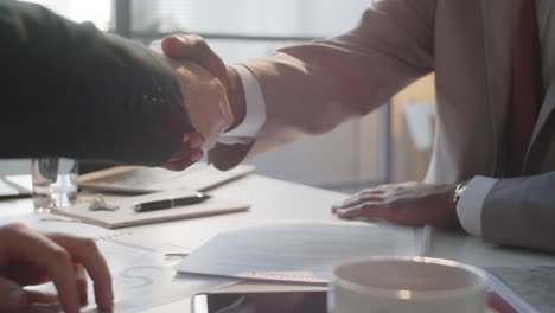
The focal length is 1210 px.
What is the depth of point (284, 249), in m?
1.485
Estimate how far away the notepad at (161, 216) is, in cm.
168.9
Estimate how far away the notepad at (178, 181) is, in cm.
194.9
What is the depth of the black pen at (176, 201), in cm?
171.6
